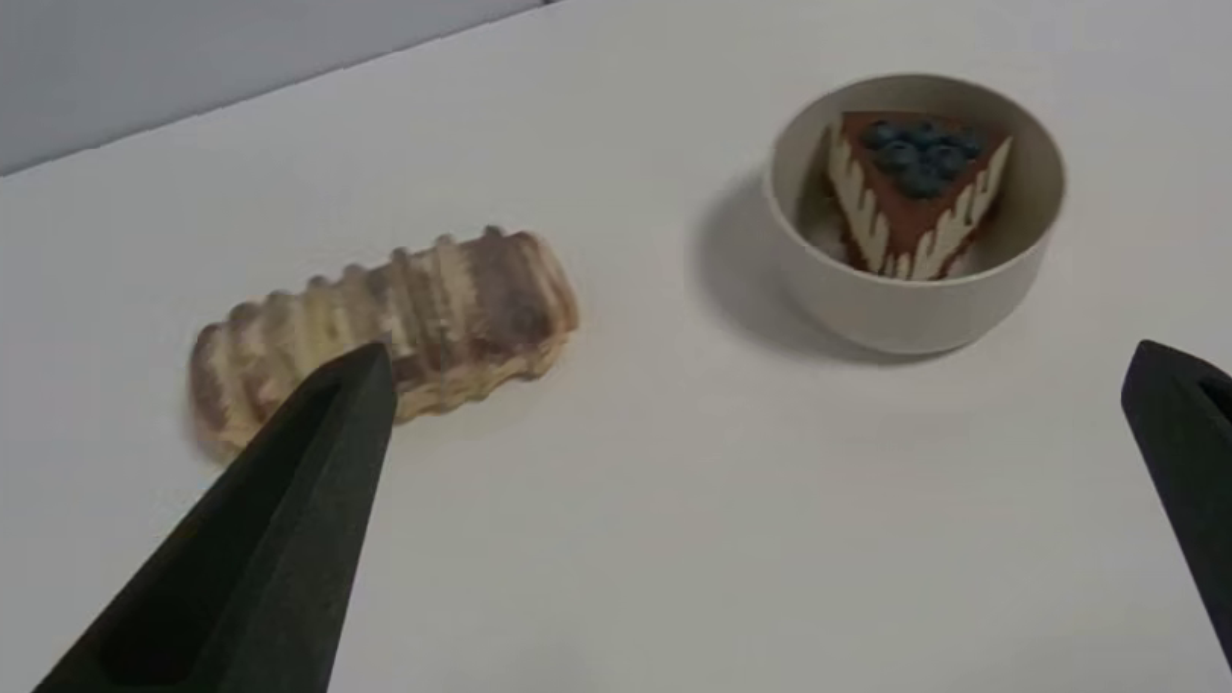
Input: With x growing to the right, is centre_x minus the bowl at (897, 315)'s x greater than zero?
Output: no
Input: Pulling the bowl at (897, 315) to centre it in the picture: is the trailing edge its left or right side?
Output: right
